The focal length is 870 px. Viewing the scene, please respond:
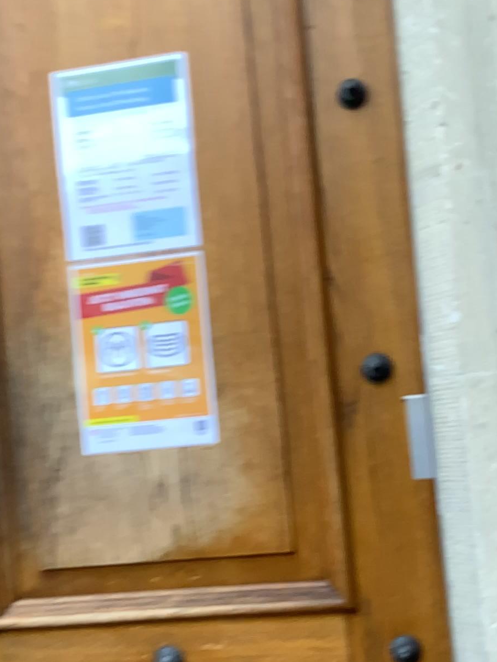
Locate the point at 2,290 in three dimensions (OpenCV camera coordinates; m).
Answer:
(-0.40, -0.06, 1.42)

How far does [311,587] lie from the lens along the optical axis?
1264 mm

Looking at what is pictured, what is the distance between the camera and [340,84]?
4.32 ft

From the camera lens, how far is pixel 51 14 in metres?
1.44

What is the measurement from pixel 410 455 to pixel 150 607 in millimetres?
525

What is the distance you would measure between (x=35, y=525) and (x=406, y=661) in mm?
605

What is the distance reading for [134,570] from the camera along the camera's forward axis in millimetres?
1328

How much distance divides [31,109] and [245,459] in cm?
66

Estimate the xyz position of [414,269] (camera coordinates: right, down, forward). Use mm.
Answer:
(175, -64, 924)

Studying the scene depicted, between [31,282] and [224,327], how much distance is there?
33 cm

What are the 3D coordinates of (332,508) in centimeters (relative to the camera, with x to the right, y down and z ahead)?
(12, 26, 128)

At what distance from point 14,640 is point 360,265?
0.79 metres

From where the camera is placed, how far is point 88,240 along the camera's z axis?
1.39 metres

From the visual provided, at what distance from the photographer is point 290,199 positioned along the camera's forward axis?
1.33 meters

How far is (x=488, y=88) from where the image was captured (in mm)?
895

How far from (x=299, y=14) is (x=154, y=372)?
1.92 ft

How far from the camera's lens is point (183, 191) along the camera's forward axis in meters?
1.36

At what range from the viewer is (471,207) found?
0.89m
